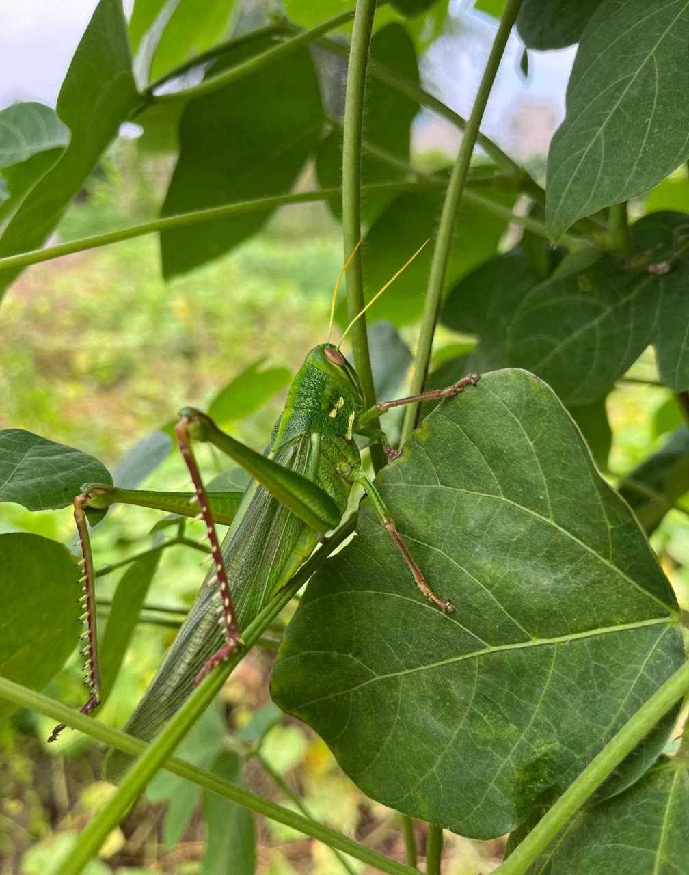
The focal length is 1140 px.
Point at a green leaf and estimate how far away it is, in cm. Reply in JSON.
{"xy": [506, 625], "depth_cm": 13.0}
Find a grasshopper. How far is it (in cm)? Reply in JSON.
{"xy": [258, 517], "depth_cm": 15.3}
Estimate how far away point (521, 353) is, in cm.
17.6
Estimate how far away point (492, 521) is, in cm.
13.2
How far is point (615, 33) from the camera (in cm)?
14.2
